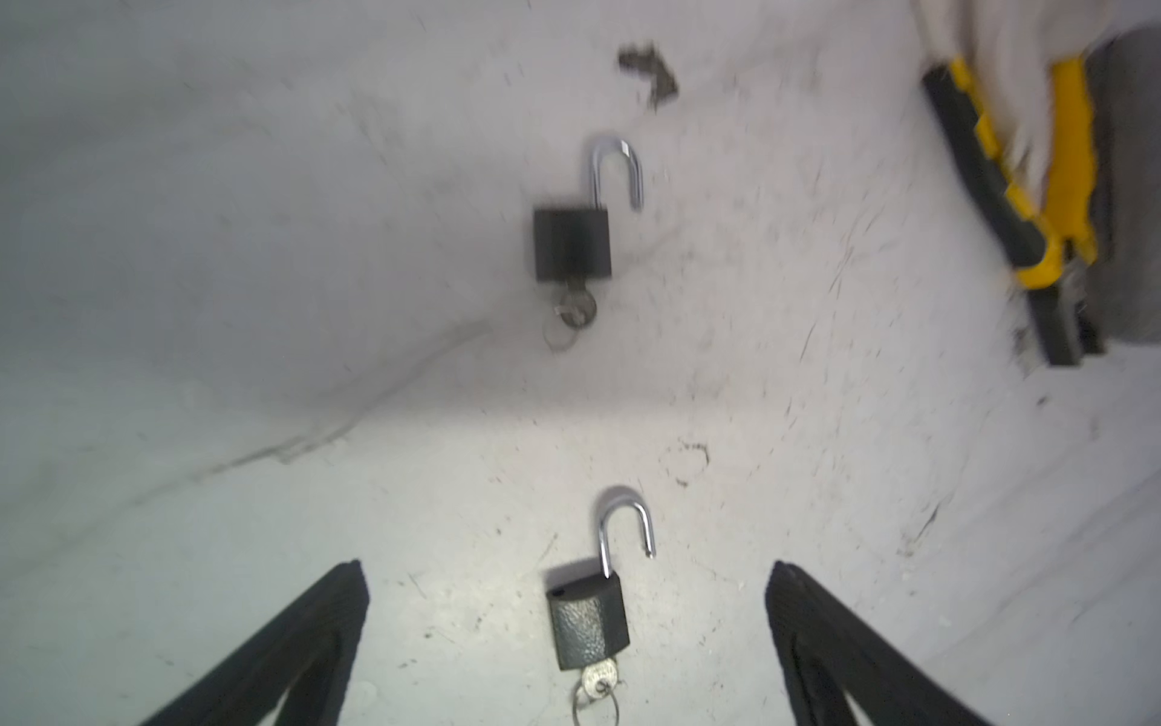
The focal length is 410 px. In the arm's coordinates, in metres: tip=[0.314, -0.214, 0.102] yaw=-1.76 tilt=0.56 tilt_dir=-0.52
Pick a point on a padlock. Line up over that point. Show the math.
Padlock: at (586, 603)
Where the gripper would land: (528, 496)
Offset right in the picture ≈ 0.025 m
Offset up in the picture ≈ -0.043 m
Picture right, in the arm's axes = (cos(yaw), sin(yaw)) = (cos(-1.76), sin(-1.76)) = (-0.188, -0.982)
Picture up, in the arm's axes = (-sin(yaw), cos(yaw)) = (0.982, -0.188)
Move = offset right × picture right + offset up × picture up = 0.025 × (-0.188, -0.982) + (-0.043) × (0.982, -0.188) = (-0.047, -0.016) m
Goal = tip + move = (0.314, -0.214) + (-0.047, -0.016) = (0.267, -0.230) m
Distance to move = √((-0.047)² + (-0.016)²) = 0.050 m
Lined up before the move (within 0.02 m)? 0.050 ≥ 0.02, so no
